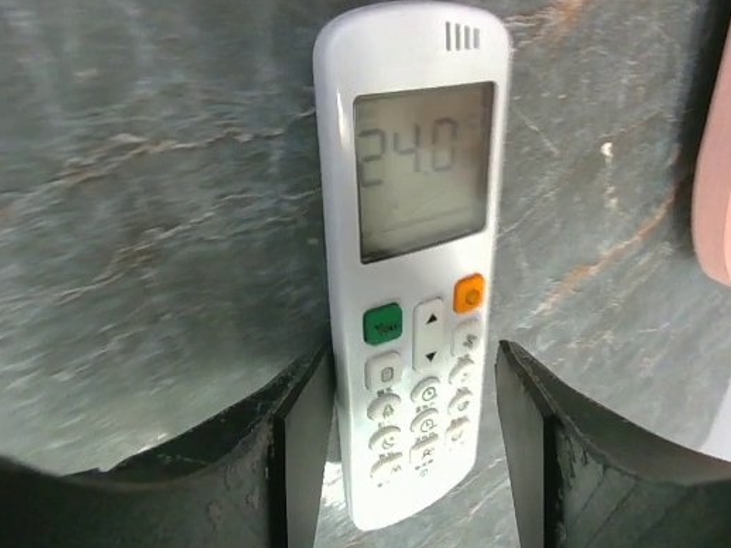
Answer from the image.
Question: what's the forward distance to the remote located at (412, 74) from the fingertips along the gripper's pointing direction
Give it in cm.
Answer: about 2.2 cm

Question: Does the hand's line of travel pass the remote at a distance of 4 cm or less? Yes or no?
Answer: no

